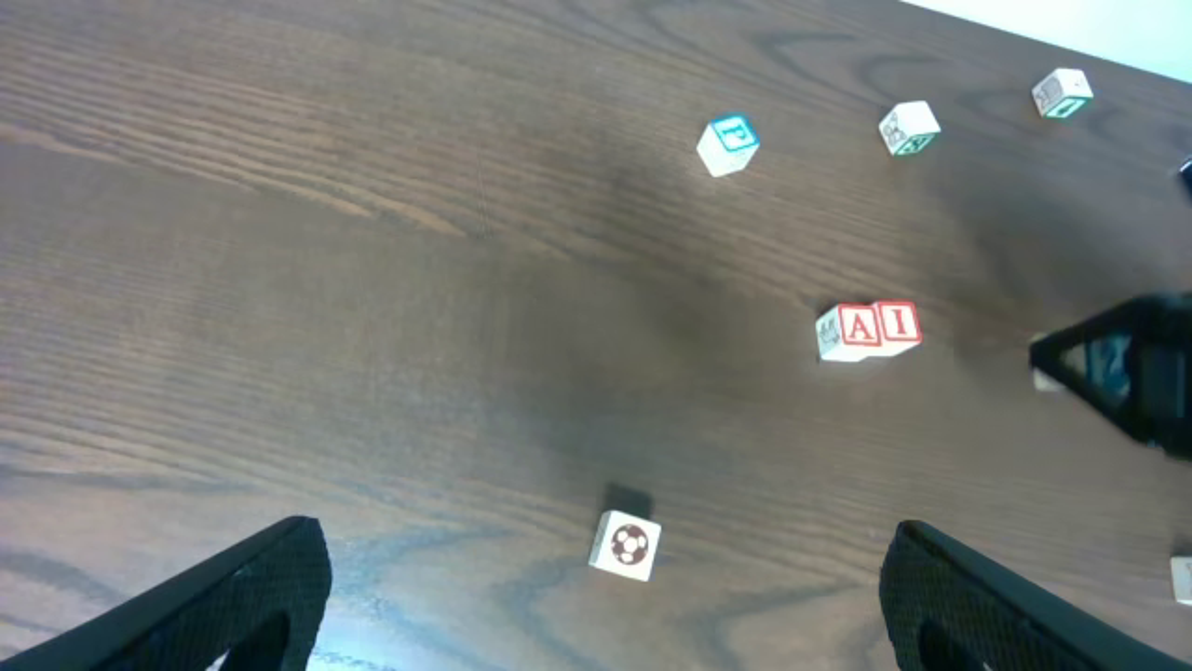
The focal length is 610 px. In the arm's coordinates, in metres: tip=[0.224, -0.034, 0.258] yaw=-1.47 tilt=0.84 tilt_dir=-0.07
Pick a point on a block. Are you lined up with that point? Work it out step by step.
Block: at (626, 534)
Going straight down, the gripper lands at: (505, 563)
Gap right in the image ≈ 0.064 m
Gap up in the image ≈ 0.016 m
Image right, in the arm's axes = (cos(yaw), sin(yaw)) = (cos(-1.47), sin(-1.47)) = (0.101, -0.995)
Image up, in the arm's axes = (-sin(yaw), cos(yaw)) = (0.995, 0.101)
Move = gap right × image right + gap up × image up = 0.064 × (0.101, -0.995) + 0.016 × (0.995, 0.101) = (0.022, -0.062) m
Goal = tip + move = (0.224, -0.034) + (0.022, -0.062) = (0.246, -0.096) m
Length of the move = √(0.022² + (-0.062)²) = 0.066 m
Lined up (within 0.02 m)? 0.066 ≥ 0.02, so no
